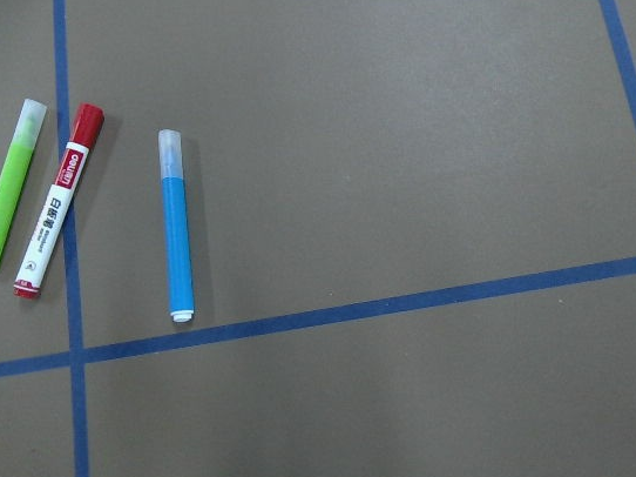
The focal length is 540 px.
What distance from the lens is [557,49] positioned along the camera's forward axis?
35.8 centimetres

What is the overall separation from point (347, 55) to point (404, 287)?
16.9cm

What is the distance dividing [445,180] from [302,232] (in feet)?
0.33

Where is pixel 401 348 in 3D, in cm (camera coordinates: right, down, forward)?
(5.3, 6.9, 33.9)

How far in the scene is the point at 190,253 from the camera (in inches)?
14.77

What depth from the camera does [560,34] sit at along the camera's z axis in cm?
36.0

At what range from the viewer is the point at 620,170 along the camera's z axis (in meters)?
0.34

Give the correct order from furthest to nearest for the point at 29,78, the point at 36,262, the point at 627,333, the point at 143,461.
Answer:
the point at 29,78 > the point at 36,262 > the point at 143,461 > the point at 627,333

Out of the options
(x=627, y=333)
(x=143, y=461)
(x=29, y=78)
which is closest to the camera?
(x=627, y=333)

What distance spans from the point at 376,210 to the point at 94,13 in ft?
0.91

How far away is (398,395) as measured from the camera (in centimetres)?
33.4

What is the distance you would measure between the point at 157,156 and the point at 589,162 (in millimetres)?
295

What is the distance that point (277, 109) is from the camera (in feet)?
1.26

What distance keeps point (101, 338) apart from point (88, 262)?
55mm

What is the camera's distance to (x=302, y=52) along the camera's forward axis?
390mm

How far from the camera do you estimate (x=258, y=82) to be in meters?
0.39

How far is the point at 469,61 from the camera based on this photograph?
1.204ft

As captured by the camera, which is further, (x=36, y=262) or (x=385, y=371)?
(x=36, y=262)

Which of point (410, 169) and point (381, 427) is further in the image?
point (410, 169)

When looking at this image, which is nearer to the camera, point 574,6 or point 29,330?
point 574,6

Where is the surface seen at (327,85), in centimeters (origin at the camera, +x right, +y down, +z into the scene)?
(0.7, -10.9, 38.2)

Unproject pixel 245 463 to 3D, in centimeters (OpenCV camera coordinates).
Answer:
(-4.5, 14.1, 34.2)

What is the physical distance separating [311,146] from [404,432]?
19.6 centimetres
